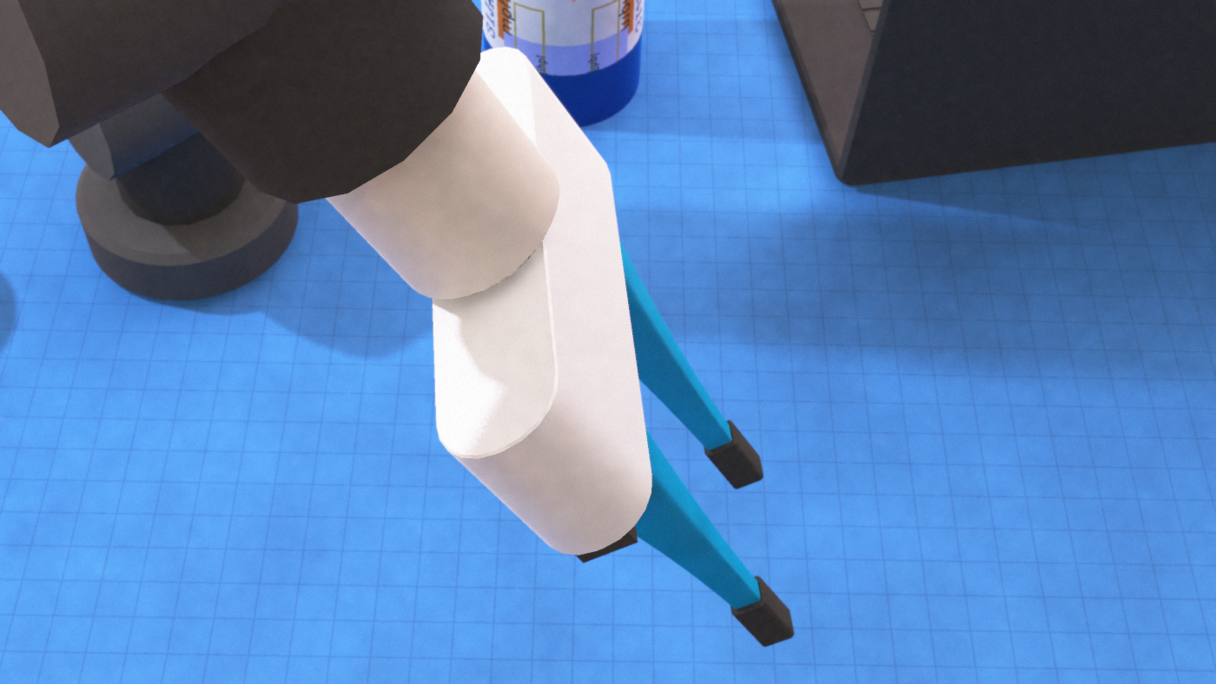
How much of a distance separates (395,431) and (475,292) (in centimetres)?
40.8

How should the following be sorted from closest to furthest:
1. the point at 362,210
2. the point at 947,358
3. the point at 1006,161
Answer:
the point at 362,210 → the point at 947,358 → the point at 1006,161

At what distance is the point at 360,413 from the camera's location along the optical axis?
0.783 metres

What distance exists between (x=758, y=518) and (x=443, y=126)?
435mm

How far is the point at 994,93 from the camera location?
2.720 ft

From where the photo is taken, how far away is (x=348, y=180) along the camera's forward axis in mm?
338

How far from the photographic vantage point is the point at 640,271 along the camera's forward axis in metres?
0.841

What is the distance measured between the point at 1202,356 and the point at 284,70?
2.028 feet

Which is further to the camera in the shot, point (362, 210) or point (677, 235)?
point (677, 235)

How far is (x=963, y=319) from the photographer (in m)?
0.826

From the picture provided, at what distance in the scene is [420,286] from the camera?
0.383 metres

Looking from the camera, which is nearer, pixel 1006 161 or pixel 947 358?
pixel 947 358

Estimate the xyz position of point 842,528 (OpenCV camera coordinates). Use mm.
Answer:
(107, 86, 750)

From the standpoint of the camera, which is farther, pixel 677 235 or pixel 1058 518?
pixel 677 235

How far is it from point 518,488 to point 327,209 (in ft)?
1.726

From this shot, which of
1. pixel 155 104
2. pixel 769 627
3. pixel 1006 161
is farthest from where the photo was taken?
pixel 1006 161

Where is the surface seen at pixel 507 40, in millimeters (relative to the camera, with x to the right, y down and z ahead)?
(-53, -160, 865)

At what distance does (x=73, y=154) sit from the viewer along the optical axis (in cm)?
88.3

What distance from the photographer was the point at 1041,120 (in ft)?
2.811

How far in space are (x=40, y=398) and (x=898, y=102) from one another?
17.54 inches

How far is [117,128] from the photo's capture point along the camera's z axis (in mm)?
721

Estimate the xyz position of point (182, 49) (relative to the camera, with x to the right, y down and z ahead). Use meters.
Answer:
(-0.077, -0.053, 0.297)

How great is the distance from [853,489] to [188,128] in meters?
0.350
